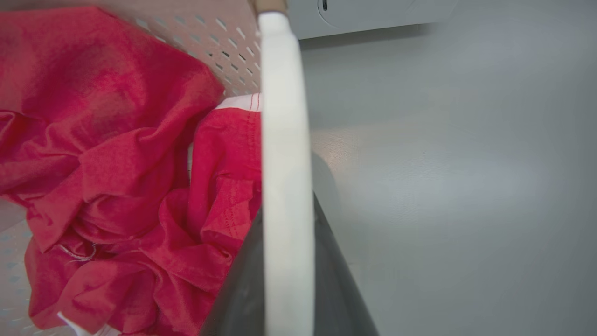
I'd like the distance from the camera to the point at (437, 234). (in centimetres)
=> Close to 18.9 cm.
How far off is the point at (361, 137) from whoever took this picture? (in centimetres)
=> Close to 20.6 cm.
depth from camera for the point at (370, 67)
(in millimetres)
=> The point at (370, 67) sits about 208 mm away.
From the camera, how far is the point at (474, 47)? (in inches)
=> Around 7.4 in.
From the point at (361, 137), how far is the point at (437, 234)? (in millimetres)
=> Approximately 103 mm.
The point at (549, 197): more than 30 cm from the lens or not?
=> No.
